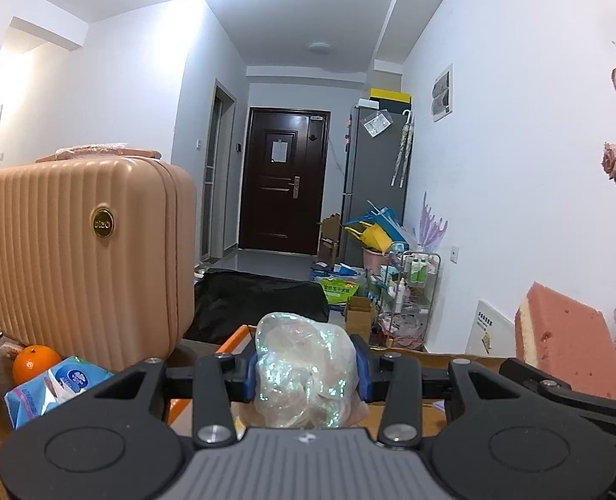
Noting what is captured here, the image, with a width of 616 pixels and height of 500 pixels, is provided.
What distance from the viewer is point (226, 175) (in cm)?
376.9

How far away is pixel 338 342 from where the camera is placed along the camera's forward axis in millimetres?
119

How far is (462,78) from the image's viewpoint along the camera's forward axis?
1.51 m

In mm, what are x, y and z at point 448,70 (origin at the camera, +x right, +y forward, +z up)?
(917, 1710, 1194)

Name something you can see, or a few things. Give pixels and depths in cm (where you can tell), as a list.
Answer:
- crumpled iridescent plastic bag (306, 370): 10.9 cm
- dark entrance door (283, 179): 443.8 cm
- orange (34, 362)
- ribbed peach hard-shell suitcase (85, 256): 24.8 cm
- grey refrigerator (374, 179): 274.0 cm

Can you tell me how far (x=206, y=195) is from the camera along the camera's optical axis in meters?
3.41

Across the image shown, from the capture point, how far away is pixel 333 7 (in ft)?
7.47

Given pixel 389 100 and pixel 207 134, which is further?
pixel 207 134

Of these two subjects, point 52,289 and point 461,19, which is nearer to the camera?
point 52,289

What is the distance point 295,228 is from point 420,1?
11.090 ft

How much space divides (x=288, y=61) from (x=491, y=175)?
350.8 centimetres

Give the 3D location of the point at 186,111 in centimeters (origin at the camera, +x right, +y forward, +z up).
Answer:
(-105.0, 244.2, 121.1)

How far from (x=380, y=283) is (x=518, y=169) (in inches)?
54.06

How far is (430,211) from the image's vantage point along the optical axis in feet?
6.78

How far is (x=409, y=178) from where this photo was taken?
8.706ft

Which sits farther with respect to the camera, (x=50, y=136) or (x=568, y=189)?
(x=50, y=136)

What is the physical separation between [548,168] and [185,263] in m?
1.10

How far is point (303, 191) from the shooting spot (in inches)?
175.27
